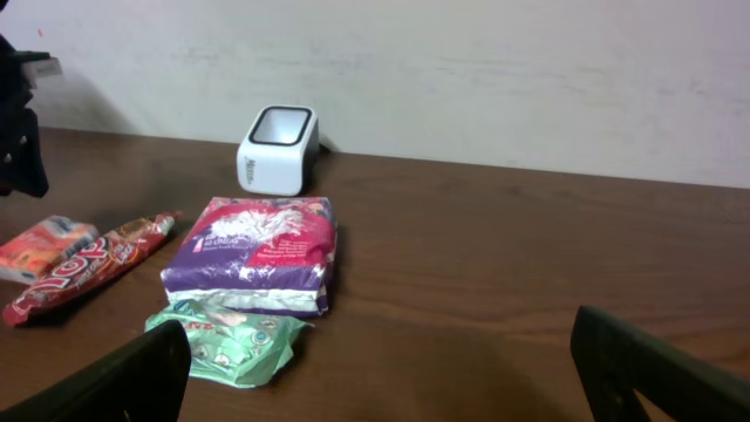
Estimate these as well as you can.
To center on the green packet near [240, 341], the arm must translate left.
The approach depth from the fingertips to the small orange tissue pack near [59, 236] is about 25.1 cm.
Along the gripper's pointing direction, the green packet near [240, 341] lies ahead of the fingertips by 12.2 cm.
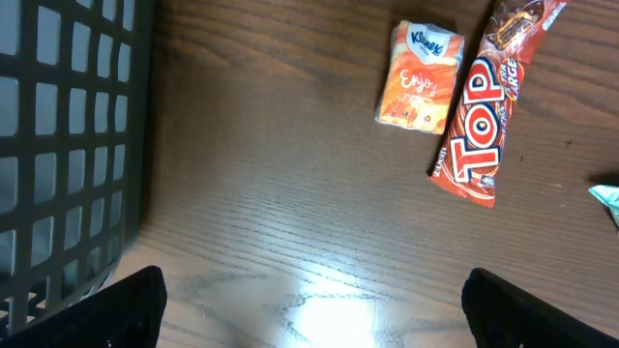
To center on the orange packet near [427, 46], the arm must translate right.
The approach depth from the fingertips to the orange packet near [427, 46] is about 17.3 cm.
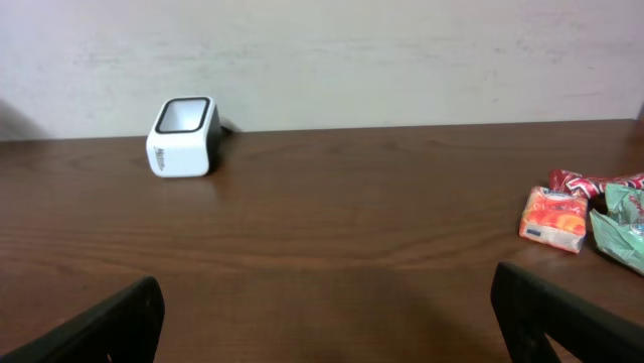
To center on the small orange tissue pack near [553, 218], the arm must translate right.
The approach depth from the fingertips to the small orange tissue pack near [553, 218] is about 21.4 cm.
